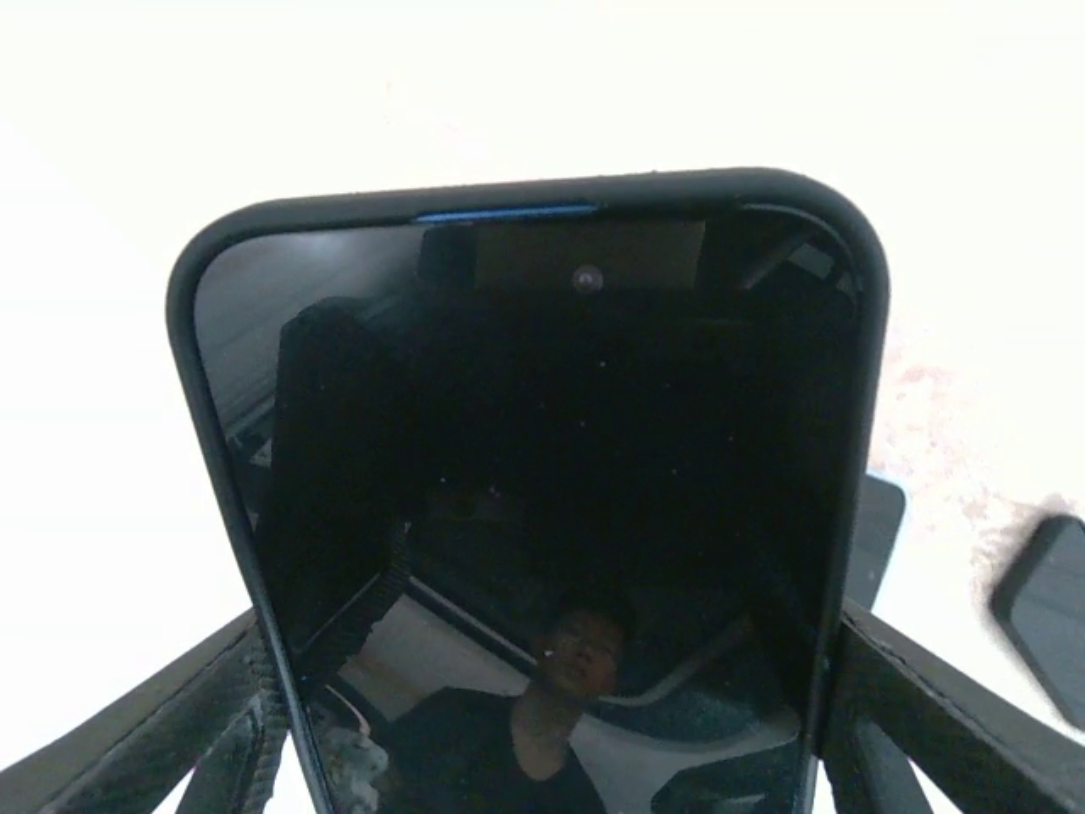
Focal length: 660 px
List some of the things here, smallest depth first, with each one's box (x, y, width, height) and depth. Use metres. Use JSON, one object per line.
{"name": "black plastic object", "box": [168, 170, 720, 642], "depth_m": 0.083}
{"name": "black plastic object", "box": [846, 475, 61, 135], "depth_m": 0.299}
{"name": "black plastic object", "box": [990, 516, 95, 213], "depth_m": 0.362}

